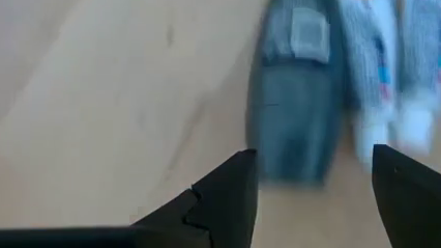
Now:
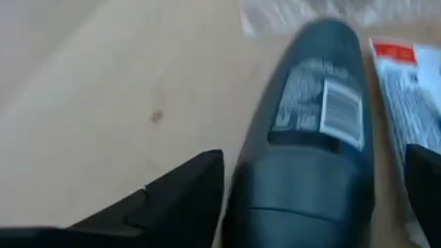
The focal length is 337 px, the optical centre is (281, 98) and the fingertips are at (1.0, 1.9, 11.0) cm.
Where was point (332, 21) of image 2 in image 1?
out of view
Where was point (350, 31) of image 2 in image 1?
out of view
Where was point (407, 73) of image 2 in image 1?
[361, 1]
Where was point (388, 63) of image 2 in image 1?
out of view
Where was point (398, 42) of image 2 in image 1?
out of view
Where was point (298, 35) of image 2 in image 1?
out of view
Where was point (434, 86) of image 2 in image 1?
[382, 12]
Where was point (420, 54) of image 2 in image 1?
out of view
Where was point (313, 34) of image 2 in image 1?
out of view
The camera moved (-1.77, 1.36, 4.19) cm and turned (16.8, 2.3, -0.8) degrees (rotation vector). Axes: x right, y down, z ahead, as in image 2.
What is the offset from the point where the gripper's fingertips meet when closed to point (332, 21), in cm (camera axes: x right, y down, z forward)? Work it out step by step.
In image 1: out of view, so can't triangulate
Depth ≈ 13.1 cm
Right of the camera = (x - centre x) * depth / focal length = (332 - 281) * 13.1 / 337 = 2.0 cm
Down from the camera = (y - centre y) * depth / focal length = (21 - 98) * 13.1 / 337 = -3.0 cm
Offset = (right, down, depth) - fingertips = (2.0, -3.0, 13.1) - (1.0, 1.9, 11.0) = (1.0, -4.9, 2.1) cm
Between the fingers? no
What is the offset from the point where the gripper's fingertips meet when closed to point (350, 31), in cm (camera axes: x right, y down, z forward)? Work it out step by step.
In image 1: out of view, so can't triangulate
Depth ≈ 13.2 cm
Right of the camera = (x - centre x) * depth / focal length = (350 - 281) * 13.2 / 337 = 2.7 cm
Down from the camera = (y - centre y) * depth / focal length = (31 - 98) * 13.2 / 337 = -2.6 cm
Offset = (right, down, depth) - fingertips = (2.7, -2.6, 13.2) - (1.0, 1.9, 11.0) = (1.7, -4.5, 2.2) cm
Between the fingers? no
